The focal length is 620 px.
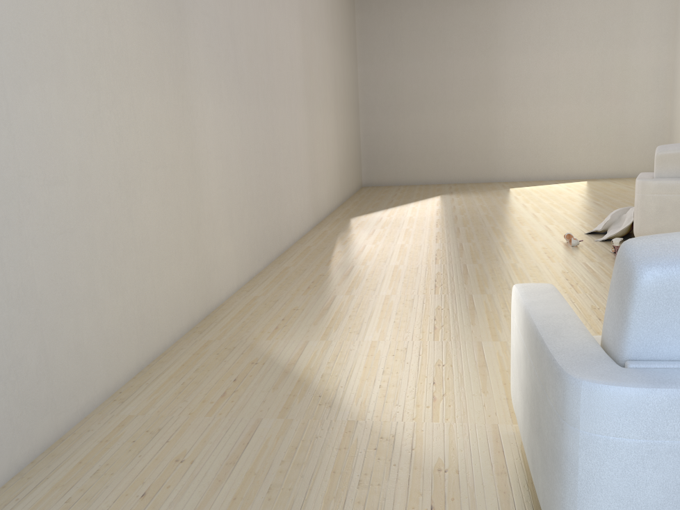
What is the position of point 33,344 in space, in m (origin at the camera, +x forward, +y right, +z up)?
(2.20, -1.09, -0.32)

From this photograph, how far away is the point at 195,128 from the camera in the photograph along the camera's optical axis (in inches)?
145

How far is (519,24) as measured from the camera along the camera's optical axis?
35.0 feet

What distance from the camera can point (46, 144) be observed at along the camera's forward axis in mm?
2294

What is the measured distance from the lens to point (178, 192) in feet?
11.3

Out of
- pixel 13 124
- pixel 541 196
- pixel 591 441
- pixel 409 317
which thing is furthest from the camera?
pixel 541 196

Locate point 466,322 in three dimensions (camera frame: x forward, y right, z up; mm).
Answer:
(3460, 713, -377)

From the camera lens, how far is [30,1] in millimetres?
2219

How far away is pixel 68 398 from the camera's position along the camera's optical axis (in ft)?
7.88

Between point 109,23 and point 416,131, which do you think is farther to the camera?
point 416,131

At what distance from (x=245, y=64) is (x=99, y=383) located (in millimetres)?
2885

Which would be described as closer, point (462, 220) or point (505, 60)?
point (462, 220)

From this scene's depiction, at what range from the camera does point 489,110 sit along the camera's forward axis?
11.0 metres

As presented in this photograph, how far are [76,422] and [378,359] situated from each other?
1.34m

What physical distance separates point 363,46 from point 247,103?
23.0ft

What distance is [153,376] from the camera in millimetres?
2897

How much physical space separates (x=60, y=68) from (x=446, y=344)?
213 cm

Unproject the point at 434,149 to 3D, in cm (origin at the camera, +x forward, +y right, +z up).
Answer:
(1133, 174, 195)

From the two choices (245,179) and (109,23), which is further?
(245,179)

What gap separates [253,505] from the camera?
6.09 feet

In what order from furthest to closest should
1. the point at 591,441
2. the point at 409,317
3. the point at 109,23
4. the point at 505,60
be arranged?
the point at 505,60
the point at 409,317
the point at 109,23
the point at 591,441

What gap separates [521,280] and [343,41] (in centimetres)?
649

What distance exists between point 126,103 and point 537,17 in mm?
9504
